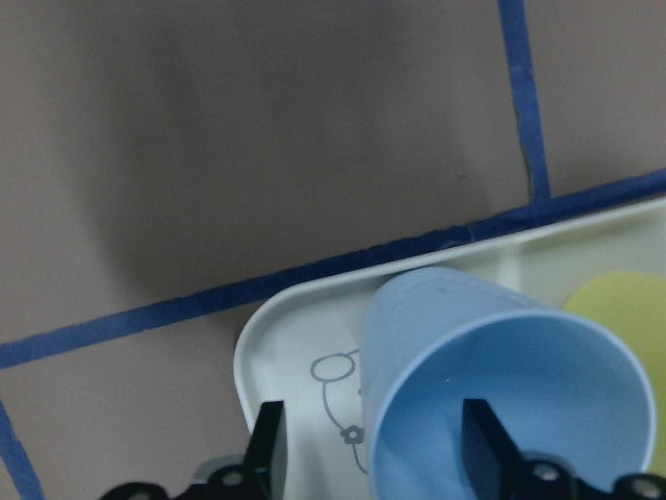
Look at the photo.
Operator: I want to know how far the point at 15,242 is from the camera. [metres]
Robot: About 0.181 m from the camera.
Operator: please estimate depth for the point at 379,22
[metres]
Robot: Somewhere near 0.179 m.
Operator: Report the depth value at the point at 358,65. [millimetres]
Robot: 181 mm or so.
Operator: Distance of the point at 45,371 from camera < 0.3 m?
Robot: yes
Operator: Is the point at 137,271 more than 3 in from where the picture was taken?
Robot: yes
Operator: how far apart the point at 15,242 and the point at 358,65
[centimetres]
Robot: Roughly 14.5 cm.
